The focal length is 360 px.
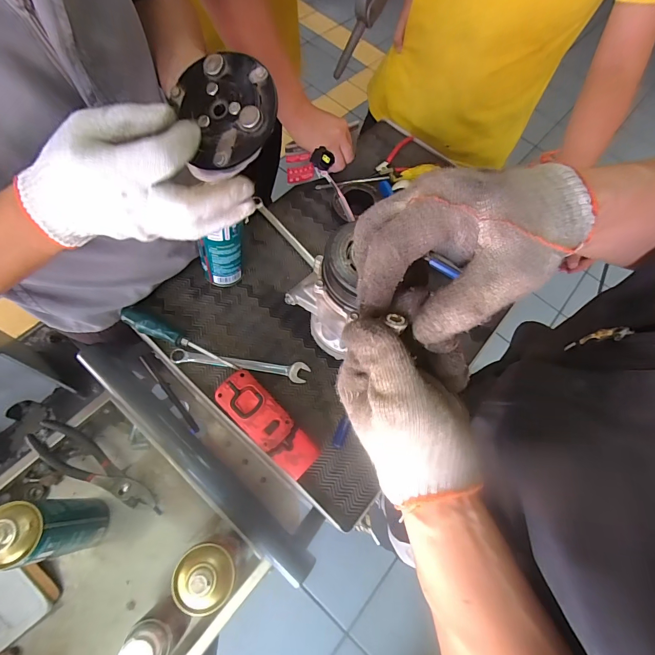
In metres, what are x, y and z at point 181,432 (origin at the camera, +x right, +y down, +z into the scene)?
(-0.211, 0.153, 0.528)

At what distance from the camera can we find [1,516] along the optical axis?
1.243ft

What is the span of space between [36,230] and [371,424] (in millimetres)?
307

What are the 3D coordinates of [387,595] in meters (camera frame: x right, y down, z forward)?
(0.189, 0.839, 1.142)

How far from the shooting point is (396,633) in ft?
3.577

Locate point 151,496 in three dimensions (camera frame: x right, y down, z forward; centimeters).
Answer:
(-24.3, 23.5, 50.5)

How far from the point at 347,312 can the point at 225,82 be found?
25.0 cm

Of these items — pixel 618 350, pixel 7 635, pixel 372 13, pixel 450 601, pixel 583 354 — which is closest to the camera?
pixel 450 601

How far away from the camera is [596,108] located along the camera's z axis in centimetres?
64.0

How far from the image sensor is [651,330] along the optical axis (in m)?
0.240

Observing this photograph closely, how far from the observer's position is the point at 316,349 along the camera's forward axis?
0.565 m

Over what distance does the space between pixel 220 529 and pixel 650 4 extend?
39.60 inches

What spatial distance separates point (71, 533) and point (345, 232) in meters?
0.475

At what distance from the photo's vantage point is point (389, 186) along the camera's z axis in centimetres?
71.1

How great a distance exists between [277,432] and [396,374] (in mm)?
298

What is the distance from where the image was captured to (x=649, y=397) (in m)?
0.215

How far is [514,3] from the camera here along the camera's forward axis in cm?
61.7

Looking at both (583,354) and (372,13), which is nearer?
(583,354)

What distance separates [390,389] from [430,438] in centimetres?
3.8

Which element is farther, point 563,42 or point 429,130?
point 429,130

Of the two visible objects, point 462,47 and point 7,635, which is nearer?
point 7,635

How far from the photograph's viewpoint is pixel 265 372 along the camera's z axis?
54.2 cm

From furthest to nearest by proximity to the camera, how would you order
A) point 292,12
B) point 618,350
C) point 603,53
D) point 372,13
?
point 292,12, point 603,53, point 372,13, point 618,350
